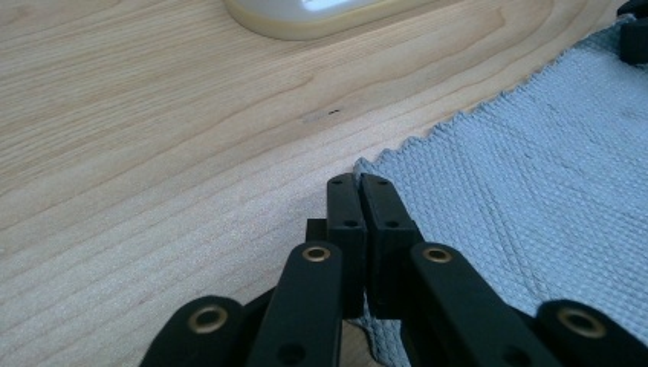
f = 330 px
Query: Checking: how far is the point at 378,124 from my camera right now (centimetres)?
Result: 13.9 cm
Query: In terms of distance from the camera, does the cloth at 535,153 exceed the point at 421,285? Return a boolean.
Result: true
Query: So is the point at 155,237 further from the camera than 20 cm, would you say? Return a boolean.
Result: false
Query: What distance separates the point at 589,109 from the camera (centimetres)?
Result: 16.0 cm
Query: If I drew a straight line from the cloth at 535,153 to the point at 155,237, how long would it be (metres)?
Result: 0.151 m
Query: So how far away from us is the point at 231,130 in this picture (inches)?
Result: 5.0 in
